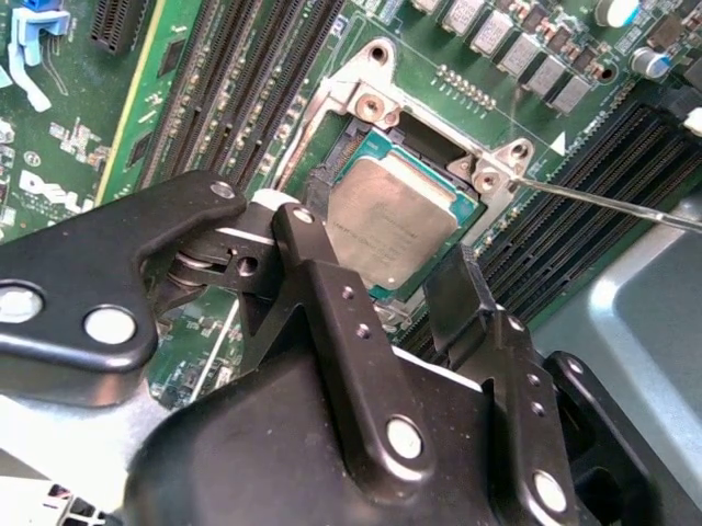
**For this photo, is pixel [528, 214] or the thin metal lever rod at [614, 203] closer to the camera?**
the thin metal lever rod at [614, 203]

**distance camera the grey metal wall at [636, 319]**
~156 millimeters

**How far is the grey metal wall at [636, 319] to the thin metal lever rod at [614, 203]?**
~69 millimeters

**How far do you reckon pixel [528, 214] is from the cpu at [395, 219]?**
~49 millimeters

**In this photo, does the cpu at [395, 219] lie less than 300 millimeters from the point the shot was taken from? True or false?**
true

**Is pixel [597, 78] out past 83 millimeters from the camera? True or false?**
true

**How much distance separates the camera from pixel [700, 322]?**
~137 millimeters

